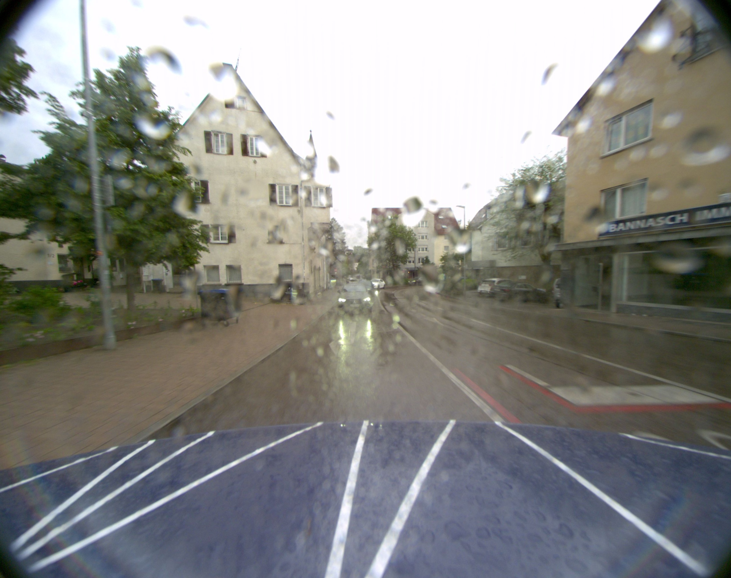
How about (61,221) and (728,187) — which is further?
(728,187)

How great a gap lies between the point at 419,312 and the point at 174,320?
1070 cm

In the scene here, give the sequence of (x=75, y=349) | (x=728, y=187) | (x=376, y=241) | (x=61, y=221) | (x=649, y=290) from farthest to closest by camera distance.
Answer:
(x=376, y=241) > (x=649, y=290) > (x=728, y=187) > (x=61, y=221) > (x=75, y=349)

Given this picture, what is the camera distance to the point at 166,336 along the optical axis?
7.91 meters

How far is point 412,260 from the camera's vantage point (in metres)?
57.9

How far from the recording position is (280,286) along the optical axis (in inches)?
725

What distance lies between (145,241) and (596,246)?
54.0ft

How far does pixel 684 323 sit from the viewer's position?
865 cm

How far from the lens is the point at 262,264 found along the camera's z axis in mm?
18053

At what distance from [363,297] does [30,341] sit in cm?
1095

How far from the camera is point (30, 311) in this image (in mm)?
6325

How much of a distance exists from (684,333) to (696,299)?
10.9 m

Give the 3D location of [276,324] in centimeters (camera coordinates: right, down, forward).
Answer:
(-372, 132, 1054)

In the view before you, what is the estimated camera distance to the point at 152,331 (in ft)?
24.7

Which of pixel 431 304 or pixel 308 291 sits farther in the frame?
pixel 308 291

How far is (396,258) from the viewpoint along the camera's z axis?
50.1 meters

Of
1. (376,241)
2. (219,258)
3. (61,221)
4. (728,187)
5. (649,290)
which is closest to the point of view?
(61,221)

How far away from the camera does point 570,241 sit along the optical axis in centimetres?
1202

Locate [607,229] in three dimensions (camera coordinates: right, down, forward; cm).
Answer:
(966, -250, 1029)

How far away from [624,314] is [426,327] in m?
8.01

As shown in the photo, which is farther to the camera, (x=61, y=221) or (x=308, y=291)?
(x=308, y=291)

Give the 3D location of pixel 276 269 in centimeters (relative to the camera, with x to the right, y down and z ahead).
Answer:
(-644, -161, 1828)

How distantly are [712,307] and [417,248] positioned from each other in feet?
134
